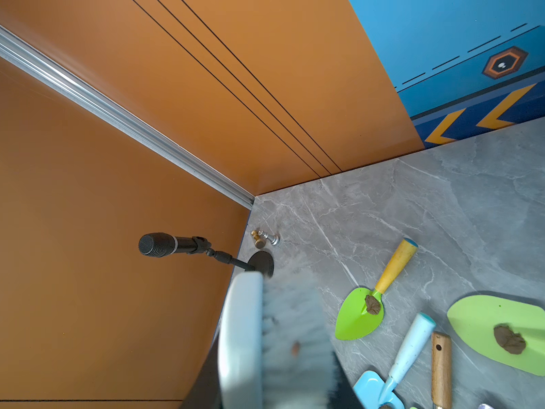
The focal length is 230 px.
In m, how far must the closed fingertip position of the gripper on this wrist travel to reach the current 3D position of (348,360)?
0.40

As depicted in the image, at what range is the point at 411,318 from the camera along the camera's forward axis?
0.37 m

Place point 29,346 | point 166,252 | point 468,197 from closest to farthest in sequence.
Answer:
point 468,197 → point 166,252 → point 29,346

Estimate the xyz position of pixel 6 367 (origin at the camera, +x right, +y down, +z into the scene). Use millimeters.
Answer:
(-537, 308, 471)

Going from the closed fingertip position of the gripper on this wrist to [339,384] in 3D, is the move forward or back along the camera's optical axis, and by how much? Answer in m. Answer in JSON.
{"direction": "back", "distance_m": 0.032}

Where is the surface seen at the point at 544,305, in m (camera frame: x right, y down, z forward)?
(0.335, 0.116, 0.284)

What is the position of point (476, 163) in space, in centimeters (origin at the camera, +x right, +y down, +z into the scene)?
(35.7, -6.7, 39.8)

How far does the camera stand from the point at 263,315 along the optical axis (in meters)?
0.07

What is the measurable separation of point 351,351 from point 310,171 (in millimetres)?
430

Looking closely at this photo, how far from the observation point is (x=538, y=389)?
0.861ft

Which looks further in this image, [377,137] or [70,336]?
[70,336]

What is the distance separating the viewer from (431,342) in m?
0.34

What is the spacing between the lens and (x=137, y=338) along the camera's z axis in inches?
24.71

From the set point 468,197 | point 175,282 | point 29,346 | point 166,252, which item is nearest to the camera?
point 468,197

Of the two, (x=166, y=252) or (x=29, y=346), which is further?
(x=29, y=346)

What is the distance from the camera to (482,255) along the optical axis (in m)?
0.34

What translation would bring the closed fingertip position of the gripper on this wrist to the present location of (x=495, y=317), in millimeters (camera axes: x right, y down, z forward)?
(295, 91, 209)

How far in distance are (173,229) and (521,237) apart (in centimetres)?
77.8

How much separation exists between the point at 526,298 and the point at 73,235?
858 mm

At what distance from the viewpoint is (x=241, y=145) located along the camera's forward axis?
2.151 feet

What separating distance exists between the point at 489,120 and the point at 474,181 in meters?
0.12

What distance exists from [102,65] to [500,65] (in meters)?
0.77

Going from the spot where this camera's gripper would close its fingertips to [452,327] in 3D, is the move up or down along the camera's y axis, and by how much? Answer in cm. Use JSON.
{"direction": "down", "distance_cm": 11.6}

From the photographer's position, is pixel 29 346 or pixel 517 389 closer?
pixel 517 389

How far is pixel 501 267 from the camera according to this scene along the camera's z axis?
323mm

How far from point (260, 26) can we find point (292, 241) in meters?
0.46

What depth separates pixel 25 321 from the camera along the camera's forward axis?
495mm
